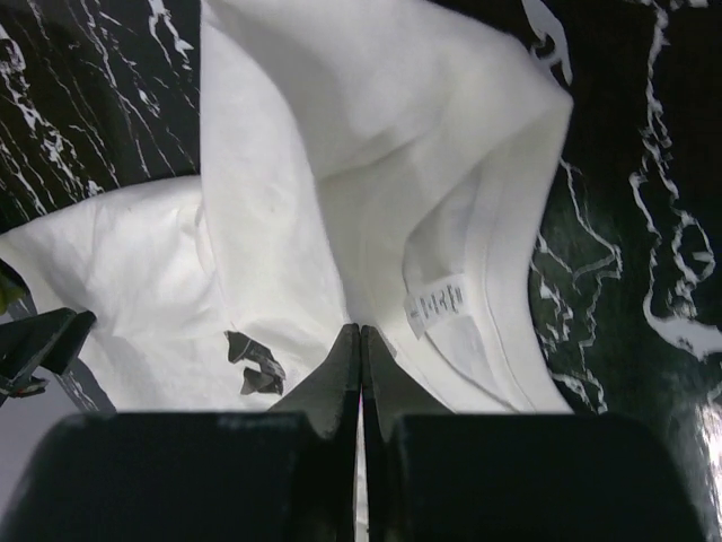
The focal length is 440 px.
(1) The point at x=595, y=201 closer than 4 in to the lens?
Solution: No
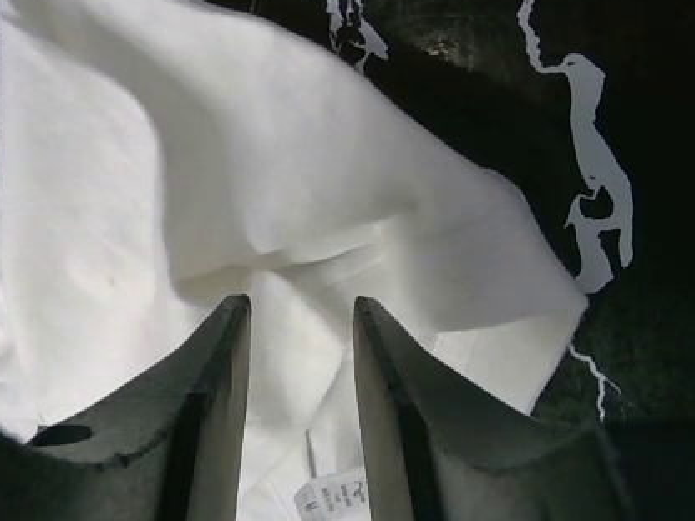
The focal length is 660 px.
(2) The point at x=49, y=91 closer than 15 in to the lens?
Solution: Yes
